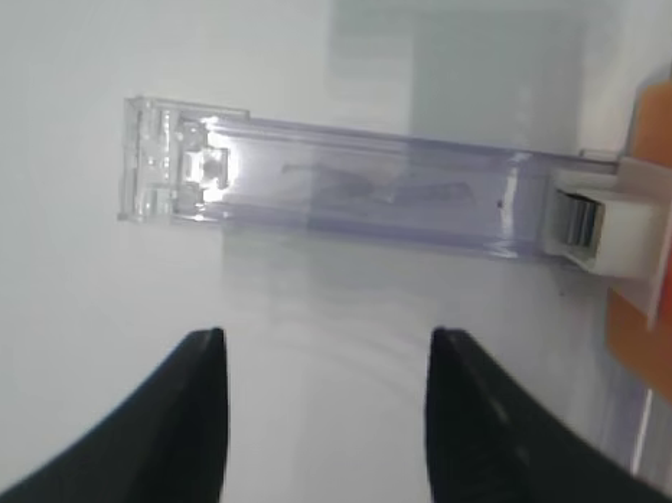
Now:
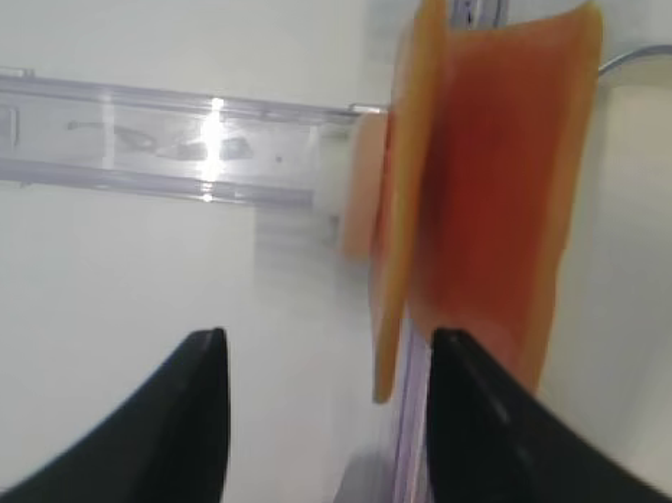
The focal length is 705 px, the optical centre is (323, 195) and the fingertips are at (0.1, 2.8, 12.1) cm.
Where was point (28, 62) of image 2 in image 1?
[241, 103]
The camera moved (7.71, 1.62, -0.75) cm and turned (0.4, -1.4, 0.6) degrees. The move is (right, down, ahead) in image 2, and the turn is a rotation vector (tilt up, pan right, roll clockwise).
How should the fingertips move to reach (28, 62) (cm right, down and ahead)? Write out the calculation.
Match in image 1: (241, 103)
Lens distortion: small
With the camera's turn undone = (241, 103) rotated by (-0.4, 1.4, -0.6) degrees = (258, 109)
Shift in x = 258 - 28 = 230 px
Pixels from centre = 258 - 323 = -65 px
Depth = (focal length * move right - pixels from centre * move ahead) / shift = (705 * 7.71 - (-65) * (-0.75)) / 230 = (5435.55 - 48.75) / 230 = 5386.8 / 230 = 23.4 cm
Right of the camera = (x - centre x) * depth / focal length = (28 - 323) * 23.4 / 705 = -9.8 cm
Down from the camera = (y - centre y) * depth / focal length = (62 - 195) * 23.4 / 705 = -4.4 cm
Offset = (right, down, depth) - fingertips = (-9.8, -4.4, 23.4) - (0.1, 2.8, 12.1) = (-9.9, -7.2, 11.3) cm
Between the fingers? no
